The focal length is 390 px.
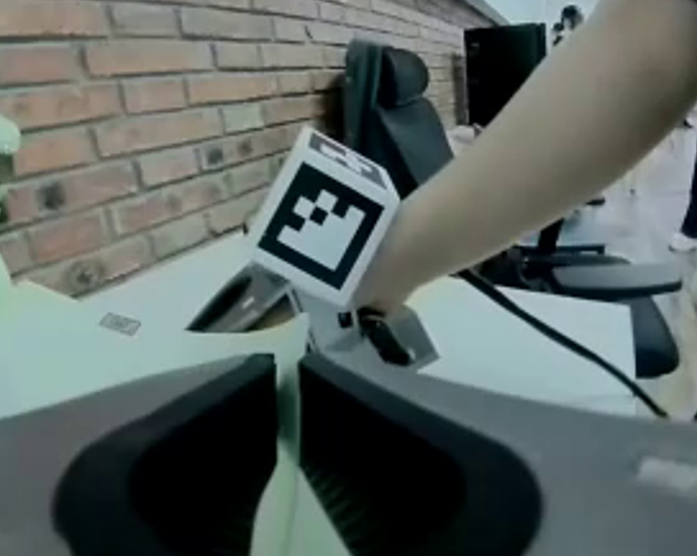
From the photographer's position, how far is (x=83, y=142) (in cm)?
41.5

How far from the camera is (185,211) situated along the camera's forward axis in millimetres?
596

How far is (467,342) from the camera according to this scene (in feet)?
1.299

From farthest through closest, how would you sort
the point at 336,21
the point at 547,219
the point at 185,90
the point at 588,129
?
the point at 336,21
the point at 185,90
the point at 547,219
the point at 588,129

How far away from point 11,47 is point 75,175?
188 mm

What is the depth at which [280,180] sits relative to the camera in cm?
18.8

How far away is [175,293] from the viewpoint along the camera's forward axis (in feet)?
1.643

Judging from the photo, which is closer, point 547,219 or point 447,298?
point 547,219

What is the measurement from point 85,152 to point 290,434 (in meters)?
0.494

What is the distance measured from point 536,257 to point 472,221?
1.164m

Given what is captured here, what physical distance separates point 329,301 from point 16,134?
0.410 meters

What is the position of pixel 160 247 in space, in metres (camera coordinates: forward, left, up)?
(0.570, 0.295, 0.038)

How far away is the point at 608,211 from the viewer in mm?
2674

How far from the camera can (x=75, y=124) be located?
1.304 ft

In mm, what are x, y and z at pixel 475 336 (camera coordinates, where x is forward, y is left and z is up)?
(402, -126, -61)

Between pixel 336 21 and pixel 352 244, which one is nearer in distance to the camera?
pixel 352 244

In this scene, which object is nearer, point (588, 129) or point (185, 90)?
point (588, 129)

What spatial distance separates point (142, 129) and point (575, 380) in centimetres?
60.1

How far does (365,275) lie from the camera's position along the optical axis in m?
0.230

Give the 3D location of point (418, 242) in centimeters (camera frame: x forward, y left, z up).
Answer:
(22.2, -4.0, 1.9)

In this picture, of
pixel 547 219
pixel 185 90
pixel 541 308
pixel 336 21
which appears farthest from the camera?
pixel 336 21

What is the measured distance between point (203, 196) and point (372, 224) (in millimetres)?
501

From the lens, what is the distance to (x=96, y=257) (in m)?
0.481
